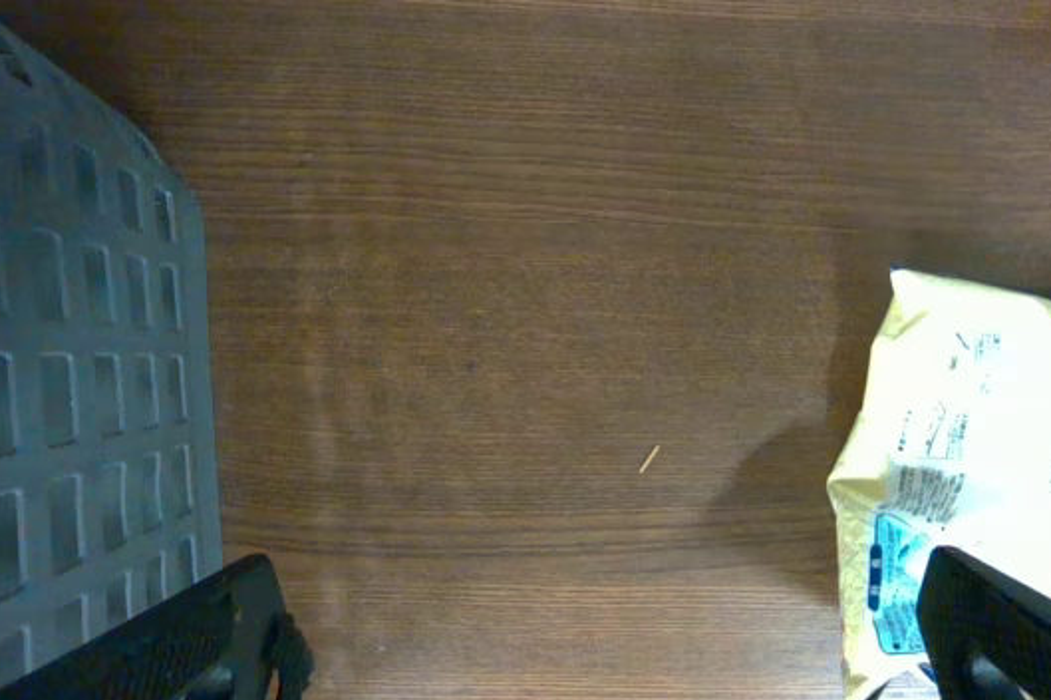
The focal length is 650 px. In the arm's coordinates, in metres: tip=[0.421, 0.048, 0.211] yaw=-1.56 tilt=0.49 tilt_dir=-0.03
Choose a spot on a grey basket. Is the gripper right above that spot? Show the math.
Grey basket: pixel (94, 496)
Spot straight below the gripper: (594, 442)
Gap right in the picture ≈ -0.170 m
Gap up in the picture ≈ -0.011 m
Picture right, in the arm's axes = (cos(yaw), sin(yaw)) = (cos(-1.56), sin(-1.56)) = (0.011, -1.000)
Picture up, in the arm's axes = (-sin(yaw), cos(yaw)) = (1.000, 0.011)
Move = gap right × picture right + gap up × picture up = -0.170 × (0.011, -1.000) + (-0.011) × (1.000, 0.011) = (-0.013, 0.170) m
New position = tip + move = (0.421, 0.048) + (-0.013, 0.170) = (0.408, 0.218) m
Length of the move = √((-0.013)² + 0.170²) = 0.170 m
Lined up (within 0.02 m)? 0.170 ≥ 0.02, so no
